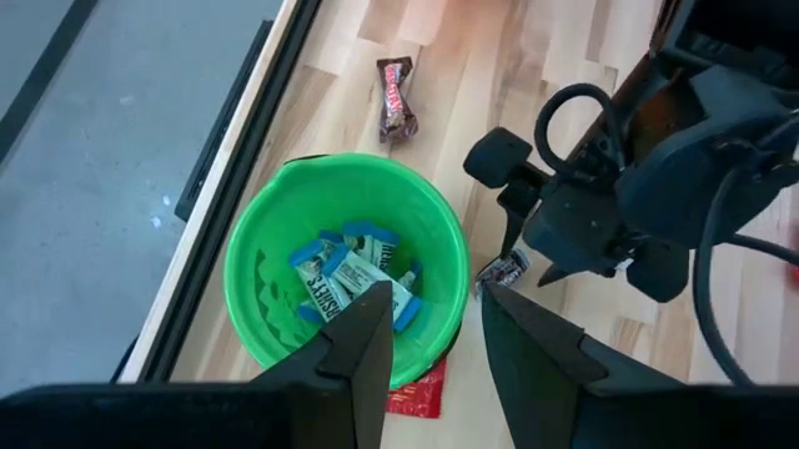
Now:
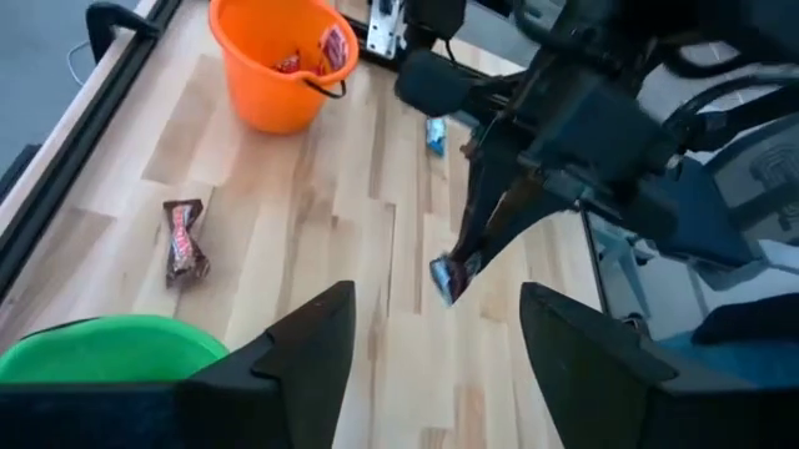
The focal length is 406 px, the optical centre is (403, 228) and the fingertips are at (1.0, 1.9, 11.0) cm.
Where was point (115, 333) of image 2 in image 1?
[347, 167]
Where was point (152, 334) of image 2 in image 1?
[377, 173]
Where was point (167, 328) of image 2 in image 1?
[389, 169]
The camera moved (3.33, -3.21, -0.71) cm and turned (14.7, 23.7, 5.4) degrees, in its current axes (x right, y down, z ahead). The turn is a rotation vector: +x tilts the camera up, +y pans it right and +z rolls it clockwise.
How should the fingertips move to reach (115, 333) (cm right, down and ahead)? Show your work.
Match in image 1: (347, 167)
Lens distortion: small
Without the rotation = (347, 167) rotated by (-14.7, -23.7, -5.4) degrees = (152, 287)
Shift in y = 287 - 333 = -46 px
Pixels from centre = 287 - 228 = 59 px
Depth = (focal length × move down - pixels from centre × move ahead) / shift = (406 × (-3.21) - 59 × (-0.71)) / (-46) = (-1303.26 - (-41.89)) / (-46) = -1261.37 / (-46) = 27.4 cm
Right of the camera ≈ -19.7 cm
Down from the camera ≈ 7.2 cm
Offset = (right, down, depth) - fingertips = (-19.7, 7.2, 27.4) - (1.0, 1.9, 11.0) = (-20.7, 5.3, 16.4) cm
If I closed now, would that point be between the fingertips? no
